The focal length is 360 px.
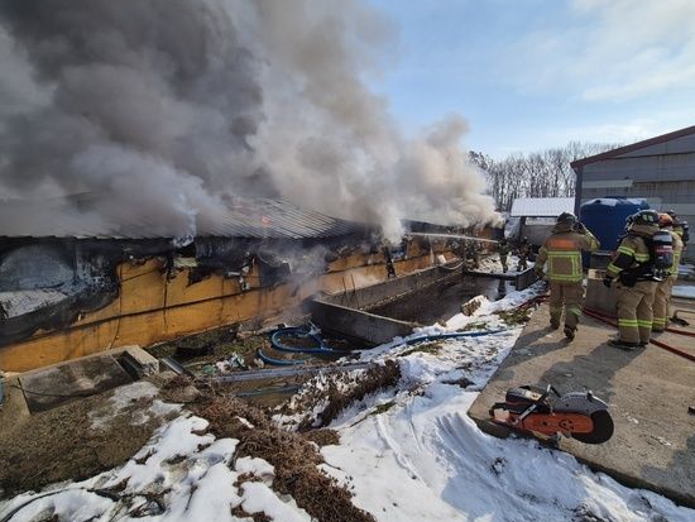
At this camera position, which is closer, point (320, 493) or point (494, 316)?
point (320, 493)

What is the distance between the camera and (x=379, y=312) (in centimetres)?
991

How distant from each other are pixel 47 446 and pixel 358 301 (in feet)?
24.6

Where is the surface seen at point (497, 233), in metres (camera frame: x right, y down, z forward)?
(9.63, -1.80, 22.97)

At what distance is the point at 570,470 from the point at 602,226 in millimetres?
8522

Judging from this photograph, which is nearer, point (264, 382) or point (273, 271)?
point (264, 382)

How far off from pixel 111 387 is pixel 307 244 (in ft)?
19.8

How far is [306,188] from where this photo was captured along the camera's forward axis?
13.3 meters

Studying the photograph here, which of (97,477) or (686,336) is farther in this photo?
(686,336)

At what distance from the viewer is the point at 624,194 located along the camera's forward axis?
13.0m

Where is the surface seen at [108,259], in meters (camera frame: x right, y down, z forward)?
(-3.73, -0.03, 5.75)

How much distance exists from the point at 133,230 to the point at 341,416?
14.9 feet

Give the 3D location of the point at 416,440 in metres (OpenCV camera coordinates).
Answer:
(0.52, 1.35, 2.77)

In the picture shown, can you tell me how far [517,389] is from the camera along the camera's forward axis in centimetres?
262

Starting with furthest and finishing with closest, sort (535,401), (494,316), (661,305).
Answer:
(494,316), (661,305), (535,401)

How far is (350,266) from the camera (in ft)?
34.6

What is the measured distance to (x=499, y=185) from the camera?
62627 millimetres

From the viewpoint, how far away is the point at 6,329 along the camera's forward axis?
15.9 feet

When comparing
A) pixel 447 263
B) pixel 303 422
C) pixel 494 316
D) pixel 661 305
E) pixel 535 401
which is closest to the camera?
pixel 535 401

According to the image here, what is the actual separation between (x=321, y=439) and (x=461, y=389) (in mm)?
1398

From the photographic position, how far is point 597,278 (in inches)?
235

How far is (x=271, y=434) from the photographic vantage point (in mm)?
2568

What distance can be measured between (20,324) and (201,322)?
2613 mm
